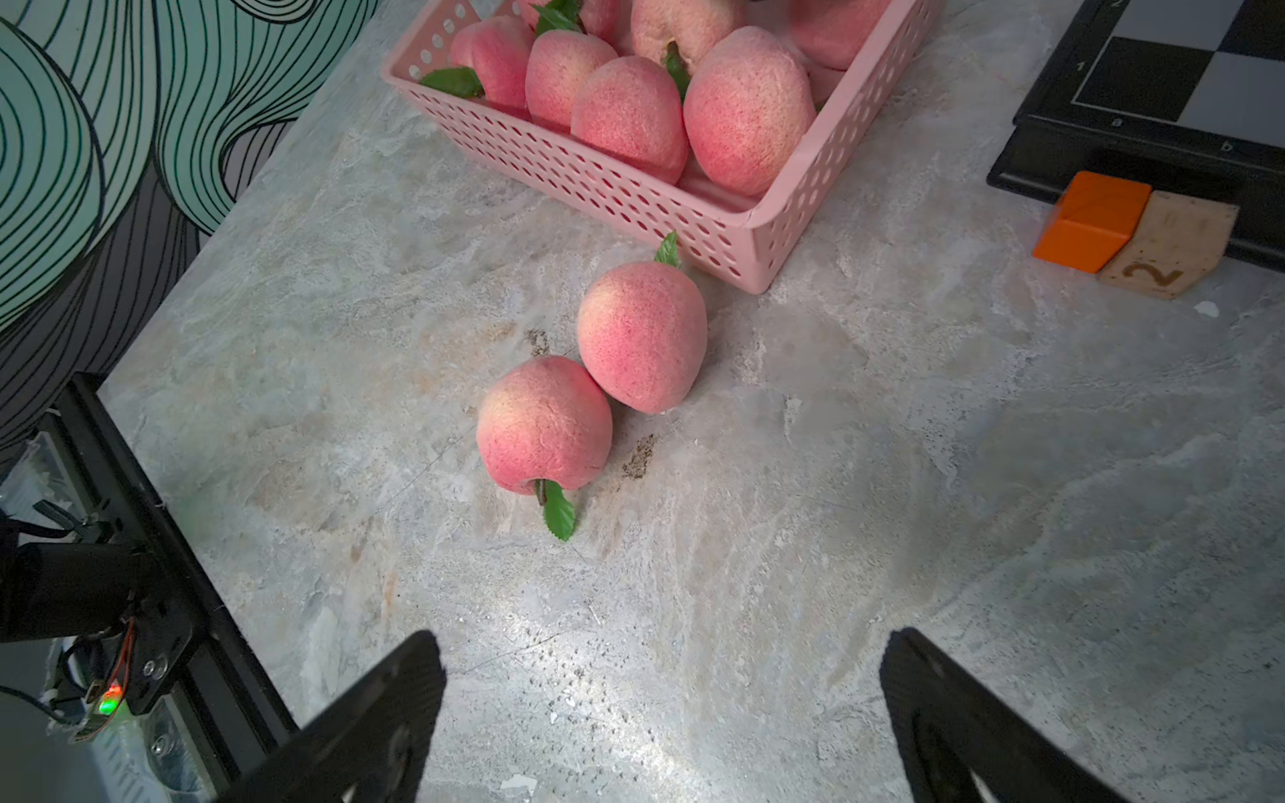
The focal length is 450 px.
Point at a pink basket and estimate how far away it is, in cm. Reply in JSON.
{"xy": [738, 235], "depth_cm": 22.2}
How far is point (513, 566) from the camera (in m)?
0.28
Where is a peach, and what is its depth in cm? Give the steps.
Pixel: (640, 324)
Opposite edges: (577, 337), (707, 337)
Span in the image = 707 - 577 = 130 px
Physical span ~ 7.0 cm
Distance = focal length * physical span / span in the image = 450 * 7.0 / 130 = 24.2 cm
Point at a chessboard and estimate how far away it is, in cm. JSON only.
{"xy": [1158, 93], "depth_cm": 20.6}
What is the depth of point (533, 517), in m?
0.28
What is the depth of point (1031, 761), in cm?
6.2
